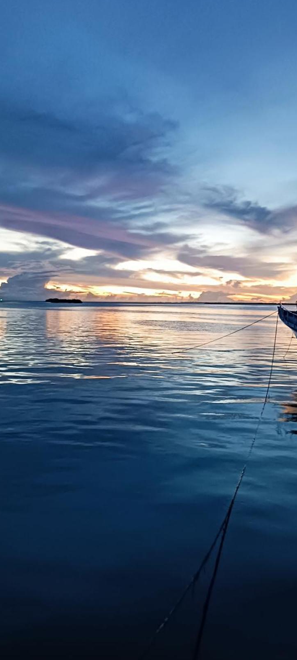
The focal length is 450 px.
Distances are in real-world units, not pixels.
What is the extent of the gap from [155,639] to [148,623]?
0.23m

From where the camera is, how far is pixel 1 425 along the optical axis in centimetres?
1184

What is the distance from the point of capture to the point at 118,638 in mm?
4167

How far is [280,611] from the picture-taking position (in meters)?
4.59

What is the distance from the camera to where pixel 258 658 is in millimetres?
3921

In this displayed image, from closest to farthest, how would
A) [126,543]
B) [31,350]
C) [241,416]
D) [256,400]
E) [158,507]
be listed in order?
1. [126,543]
2. [158,507]
3. [241,416]
4. [256,400]
5. [31,350]

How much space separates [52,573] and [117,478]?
315cm

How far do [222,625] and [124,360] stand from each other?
2163 centimetres

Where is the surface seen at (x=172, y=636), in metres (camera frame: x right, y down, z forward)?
(0.22, 2.87, 4.20)

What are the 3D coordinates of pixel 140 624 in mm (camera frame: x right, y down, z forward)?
(-75, 2874, 4375)

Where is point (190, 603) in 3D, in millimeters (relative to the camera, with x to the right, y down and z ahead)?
(443, 2875, 4726)

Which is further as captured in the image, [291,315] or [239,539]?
[291,315]

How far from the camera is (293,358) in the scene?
30757 mm

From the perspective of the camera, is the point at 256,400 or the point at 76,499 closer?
the point at 76,499

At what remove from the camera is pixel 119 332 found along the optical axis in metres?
48.0

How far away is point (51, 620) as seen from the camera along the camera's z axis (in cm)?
441

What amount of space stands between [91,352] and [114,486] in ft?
70.8

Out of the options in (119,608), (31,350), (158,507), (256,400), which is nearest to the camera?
(119,608)

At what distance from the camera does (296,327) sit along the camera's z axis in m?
28.0

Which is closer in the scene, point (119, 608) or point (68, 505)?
point (119, 608)

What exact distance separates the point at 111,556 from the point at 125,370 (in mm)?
16674

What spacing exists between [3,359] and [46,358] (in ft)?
7.80

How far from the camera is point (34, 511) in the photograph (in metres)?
6.86
